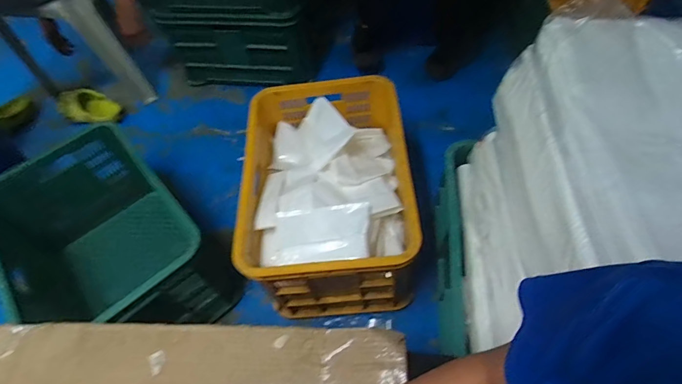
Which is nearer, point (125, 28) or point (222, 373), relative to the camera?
point (222, 373)

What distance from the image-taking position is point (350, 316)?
0.95 m

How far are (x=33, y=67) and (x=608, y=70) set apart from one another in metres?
1.62

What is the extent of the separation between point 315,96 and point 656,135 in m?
0.75

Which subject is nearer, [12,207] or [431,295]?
[431,295]

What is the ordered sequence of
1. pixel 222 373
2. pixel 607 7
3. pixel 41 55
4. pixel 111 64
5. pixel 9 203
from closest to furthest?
pixel 607 7 < pixel 222 373 < pixel 9 203 < pixel 111 64 < pixel 41 55

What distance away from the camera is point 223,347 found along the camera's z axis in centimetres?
58.8

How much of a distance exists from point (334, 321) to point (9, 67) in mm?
1649

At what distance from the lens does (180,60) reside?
1.35 meters

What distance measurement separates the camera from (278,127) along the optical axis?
1.08 metres

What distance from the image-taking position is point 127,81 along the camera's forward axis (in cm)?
132.1

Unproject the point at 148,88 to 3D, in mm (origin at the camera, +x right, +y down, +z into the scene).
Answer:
(-686, -370, 1367)

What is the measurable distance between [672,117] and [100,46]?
143.2cm

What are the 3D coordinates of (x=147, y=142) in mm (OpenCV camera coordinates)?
(-663, -170, 1315)

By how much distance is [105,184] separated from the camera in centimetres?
106.4

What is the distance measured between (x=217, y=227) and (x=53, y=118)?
841 millimetres

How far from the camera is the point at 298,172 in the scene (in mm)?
927

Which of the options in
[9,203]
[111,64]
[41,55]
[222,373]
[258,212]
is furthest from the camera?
[41,55]

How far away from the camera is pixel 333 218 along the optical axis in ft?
2.58

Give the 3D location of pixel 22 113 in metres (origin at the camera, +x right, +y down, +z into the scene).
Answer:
(-1.122, -0.278, 1.354)

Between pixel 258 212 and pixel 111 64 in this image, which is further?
pixel 111 64

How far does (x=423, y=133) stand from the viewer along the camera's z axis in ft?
4.04

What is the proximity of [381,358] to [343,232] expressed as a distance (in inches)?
11.01
